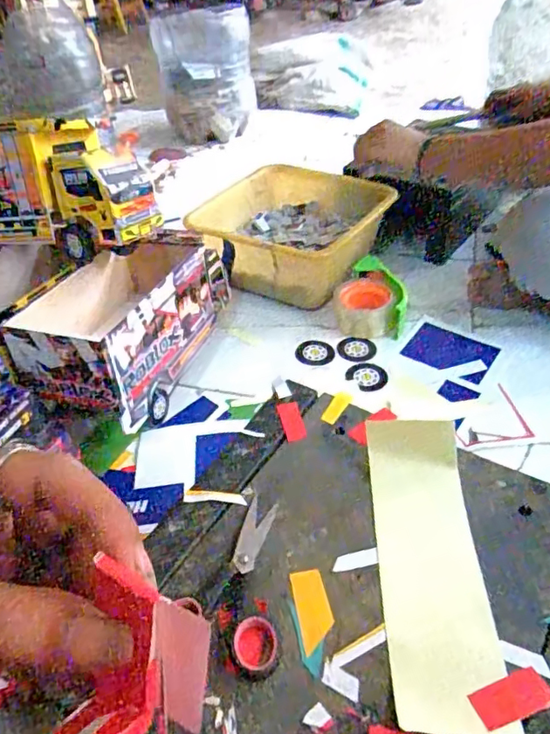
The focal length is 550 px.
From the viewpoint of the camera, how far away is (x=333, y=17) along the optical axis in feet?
7.710

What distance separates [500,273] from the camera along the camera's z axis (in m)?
0.766

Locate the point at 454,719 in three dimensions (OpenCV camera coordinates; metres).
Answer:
(0.089, 0.174, 0.273)

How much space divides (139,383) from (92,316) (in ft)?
0.414

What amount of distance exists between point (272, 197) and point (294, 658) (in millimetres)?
751

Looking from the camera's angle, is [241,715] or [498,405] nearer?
[241,715]

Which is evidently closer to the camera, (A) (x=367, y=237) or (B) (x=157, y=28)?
(A) (x=367, y=237)

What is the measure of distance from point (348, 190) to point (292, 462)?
23.48 inches

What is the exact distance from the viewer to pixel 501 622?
31.0 centimetres

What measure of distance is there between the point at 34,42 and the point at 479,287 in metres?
0.835

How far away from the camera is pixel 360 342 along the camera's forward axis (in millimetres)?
772

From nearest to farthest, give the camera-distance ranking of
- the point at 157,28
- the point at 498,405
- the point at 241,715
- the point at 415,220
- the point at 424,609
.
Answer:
the point at 241,715 < the point at 424,609 < the point at 498,405 < the point at 415,220 < the point at 157,28

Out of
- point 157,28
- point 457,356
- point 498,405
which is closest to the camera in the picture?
point 498,405

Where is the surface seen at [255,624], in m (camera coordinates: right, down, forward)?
(-0.011, 0.144, 0.309)

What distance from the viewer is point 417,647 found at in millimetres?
303

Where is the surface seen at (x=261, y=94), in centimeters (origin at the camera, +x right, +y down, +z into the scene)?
(-3.4, -68.9, 140.0)

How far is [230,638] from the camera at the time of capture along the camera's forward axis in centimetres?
30.4

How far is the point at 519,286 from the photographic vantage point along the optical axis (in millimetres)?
752

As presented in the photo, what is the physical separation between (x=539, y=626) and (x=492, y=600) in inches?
1.03

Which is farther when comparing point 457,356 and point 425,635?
point 457,356

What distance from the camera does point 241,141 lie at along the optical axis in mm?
1276

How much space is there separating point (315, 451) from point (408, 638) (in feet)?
0.462

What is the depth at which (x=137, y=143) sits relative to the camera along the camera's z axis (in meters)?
1.294
